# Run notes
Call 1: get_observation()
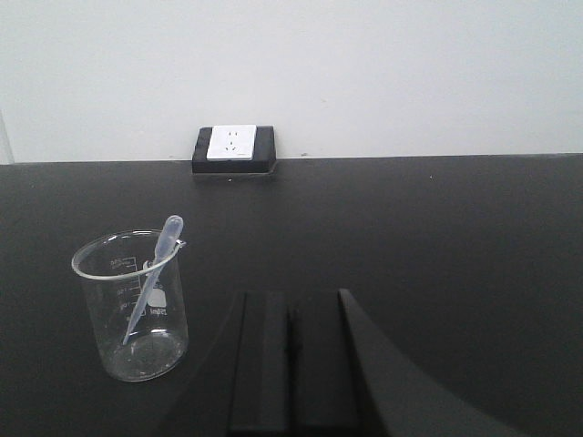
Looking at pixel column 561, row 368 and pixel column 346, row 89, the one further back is pixel column 346, row 89.
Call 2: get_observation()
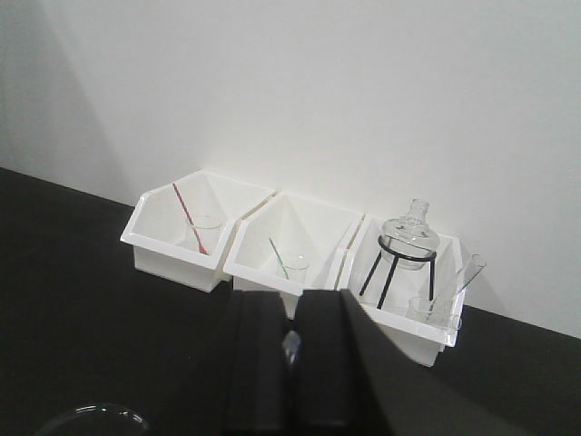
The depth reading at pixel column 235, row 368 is 3.4 in.
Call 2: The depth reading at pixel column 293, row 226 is 31.3 in.
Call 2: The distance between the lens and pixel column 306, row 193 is 31.1 in.
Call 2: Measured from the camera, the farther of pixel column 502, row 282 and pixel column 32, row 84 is pixel column 32, row 84.
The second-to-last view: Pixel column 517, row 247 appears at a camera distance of 19.9 in.
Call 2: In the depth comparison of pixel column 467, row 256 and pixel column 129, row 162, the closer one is pixel column 467, row 256.
